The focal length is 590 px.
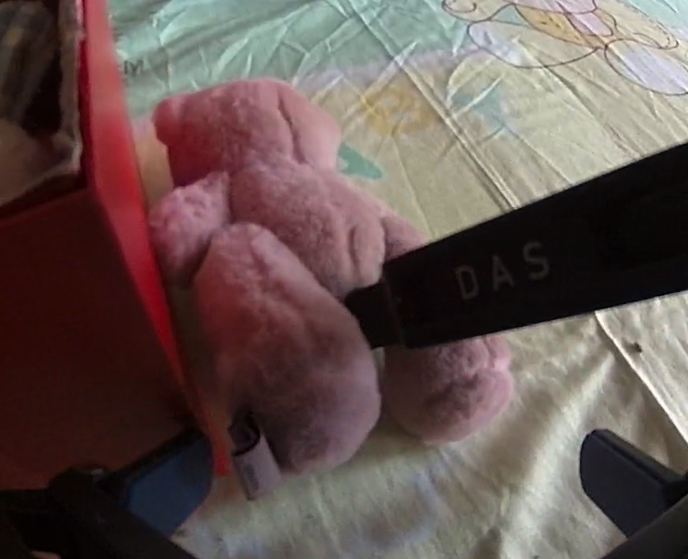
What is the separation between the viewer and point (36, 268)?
0.083 meters

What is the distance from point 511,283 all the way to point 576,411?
0.129m

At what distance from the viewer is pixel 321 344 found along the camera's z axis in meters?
0.129

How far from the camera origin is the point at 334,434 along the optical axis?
131 mm

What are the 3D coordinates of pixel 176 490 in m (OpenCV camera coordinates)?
(-0.035, 0.043, 0.114)

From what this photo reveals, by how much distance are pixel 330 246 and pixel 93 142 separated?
9.3 cm

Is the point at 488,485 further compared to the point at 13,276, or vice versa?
the point at 488,485

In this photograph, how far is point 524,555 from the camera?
161mm

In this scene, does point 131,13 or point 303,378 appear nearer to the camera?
point 303,378

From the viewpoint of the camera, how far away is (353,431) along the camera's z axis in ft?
0.443

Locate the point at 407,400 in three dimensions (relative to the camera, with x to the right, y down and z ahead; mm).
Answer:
(18, 35, 171)

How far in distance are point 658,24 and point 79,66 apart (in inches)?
16.33

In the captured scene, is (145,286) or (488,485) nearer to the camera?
(145,286)

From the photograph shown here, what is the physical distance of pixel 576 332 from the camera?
0.209m

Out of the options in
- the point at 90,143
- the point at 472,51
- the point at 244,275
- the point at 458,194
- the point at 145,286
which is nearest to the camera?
the point at 90,143

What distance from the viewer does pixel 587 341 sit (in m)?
0.206

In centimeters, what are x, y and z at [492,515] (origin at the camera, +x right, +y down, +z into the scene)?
(4.5, 7.3, 16.9)

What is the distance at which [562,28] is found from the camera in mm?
344

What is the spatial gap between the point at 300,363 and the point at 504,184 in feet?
0.531

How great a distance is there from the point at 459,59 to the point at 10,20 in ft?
0.773

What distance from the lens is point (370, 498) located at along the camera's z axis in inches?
6.79

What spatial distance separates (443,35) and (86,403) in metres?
0.295

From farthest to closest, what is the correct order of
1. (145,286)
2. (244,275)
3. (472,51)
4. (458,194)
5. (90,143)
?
(472,51), (458,194), (244,275), (145,286), (90,143)
